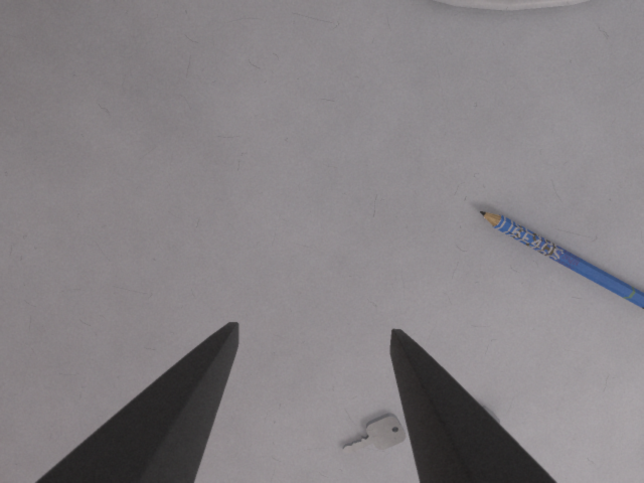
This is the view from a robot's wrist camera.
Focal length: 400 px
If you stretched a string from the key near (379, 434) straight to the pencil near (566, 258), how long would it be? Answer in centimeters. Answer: approximately 15.2 centimeters
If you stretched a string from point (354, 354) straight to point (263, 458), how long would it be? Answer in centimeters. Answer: approximately 9.6 centimeters
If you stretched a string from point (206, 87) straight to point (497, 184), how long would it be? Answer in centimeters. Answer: approximately 16.2 centimeters
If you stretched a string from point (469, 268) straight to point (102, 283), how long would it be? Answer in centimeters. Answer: approximately 21.3 centimeters
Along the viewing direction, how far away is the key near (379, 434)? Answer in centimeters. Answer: approximately 25.5 centimeters
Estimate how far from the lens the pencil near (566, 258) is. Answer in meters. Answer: approximately 0.220 meters
